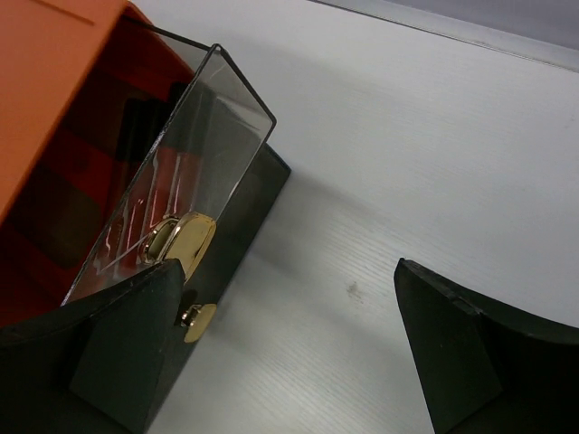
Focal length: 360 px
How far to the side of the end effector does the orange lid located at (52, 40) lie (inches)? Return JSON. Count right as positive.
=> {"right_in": -4.2}
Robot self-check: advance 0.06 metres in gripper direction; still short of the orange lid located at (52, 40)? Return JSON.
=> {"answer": true}
